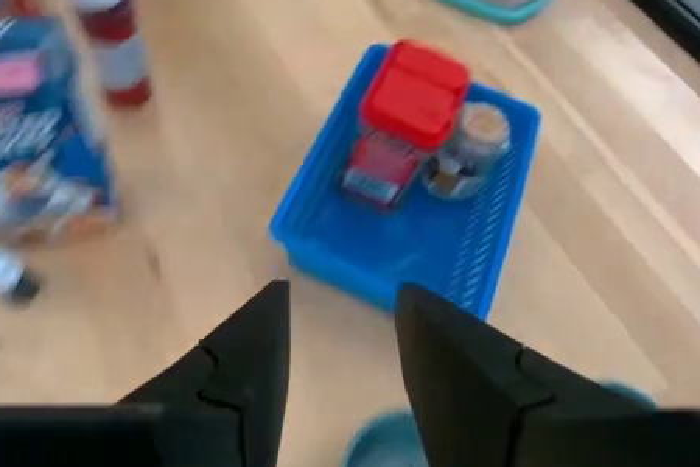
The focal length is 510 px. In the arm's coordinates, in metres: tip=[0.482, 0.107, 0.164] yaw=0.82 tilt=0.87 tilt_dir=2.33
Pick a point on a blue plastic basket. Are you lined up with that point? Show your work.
Blue plastic basket: pixel (433, 243)
Spot straight below the gripper: (296, 420)
Gap right in the image ≈ 0.084 m
Gap up in the image ≈ 0.106 m
Image right, in the arm's axes = (cos(yaw), sin(yaw)) = (cos(0.82), sin(0.82)) = (0.682, 0.731)
Image up, in the arm's axes = (-sin(yaw), cos(yaw)) = (-0.731, 0.682)
Move = gap right * image right + gap up * image up = 0.084 * (0.682, 0.731) + 0.106 * (-0.731, 0.682) = (-0.020, 0.134) m
Goal = tip + move = (0.482, 0.107) + (-0.020, 0.134) = (0.462, 0.241) m
Length of the move = sqrt((-0.020)^2 + 0.134^2) = 0.135 m
Lined up (within 0.02 m)? 0.135 >= 0.02, so no
